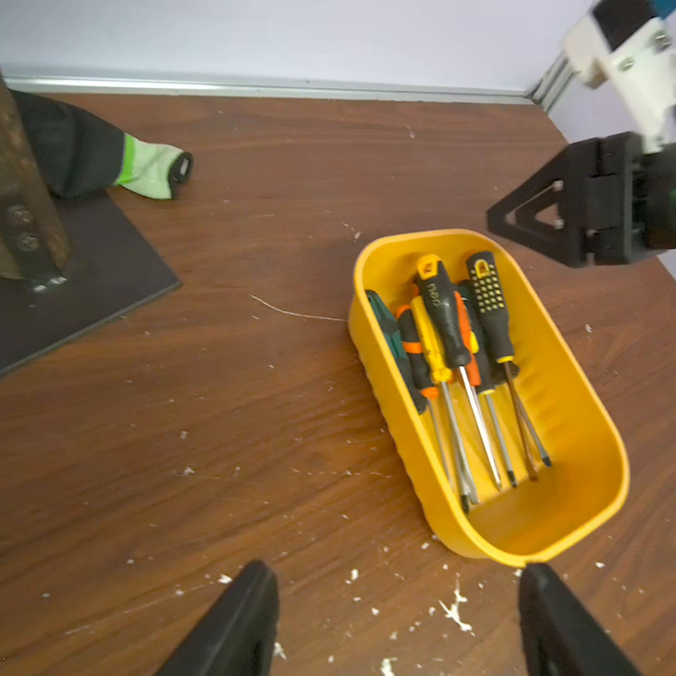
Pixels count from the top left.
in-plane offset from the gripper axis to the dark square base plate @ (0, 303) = 0.259 m left and 0.026 m down.
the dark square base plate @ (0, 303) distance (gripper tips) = 0.325 m.
